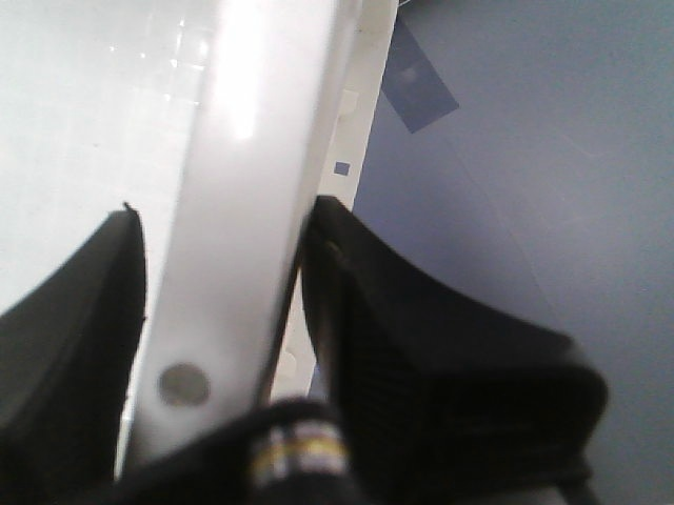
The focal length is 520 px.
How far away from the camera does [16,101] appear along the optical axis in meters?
0.267

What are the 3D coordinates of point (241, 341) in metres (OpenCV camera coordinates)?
(-0.015, 0.018, 0.084)

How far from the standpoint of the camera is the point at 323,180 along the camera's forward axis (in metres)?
0.264

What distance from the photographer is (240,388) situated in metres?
0.081

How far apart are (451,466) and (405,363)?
1.3 centimetres

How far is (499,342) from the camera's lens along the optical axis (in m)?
0.064

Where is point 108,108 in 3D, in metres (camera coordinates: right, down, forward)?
(-0.116, -0.063, 0.268)

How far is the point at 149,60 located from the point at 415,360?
25.1 cm

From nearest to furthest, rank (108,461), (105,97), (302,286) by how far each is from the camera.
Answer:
(108,461), (302,286), (105,97)

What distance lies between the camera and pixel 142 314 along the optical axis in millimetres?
114

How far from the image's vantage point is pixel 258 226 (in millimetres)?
86

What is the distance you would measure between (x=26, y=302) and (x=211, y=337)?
0.093ft

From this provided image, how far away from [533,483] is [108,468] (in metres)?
0.068

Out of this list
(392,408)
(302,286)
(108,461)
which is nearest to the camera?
(392,408)

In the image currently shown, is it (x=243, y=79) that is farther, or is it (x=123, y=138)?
(x=123, y=138)

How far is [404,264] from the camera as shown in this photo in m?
0.094

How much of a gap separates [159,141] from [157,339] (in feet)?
0.698

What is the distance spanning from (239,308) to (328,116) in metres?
0.042

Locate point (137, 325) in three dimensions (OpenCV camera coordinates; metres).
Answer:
(-0.041, 0.020, 0.108)

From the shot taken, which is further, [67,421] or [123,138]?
[123,138]

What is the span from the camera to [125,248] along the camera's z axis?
0.101 m

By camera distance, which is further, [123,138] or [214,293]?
[123,138]

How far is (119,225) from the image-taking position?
0.358ft
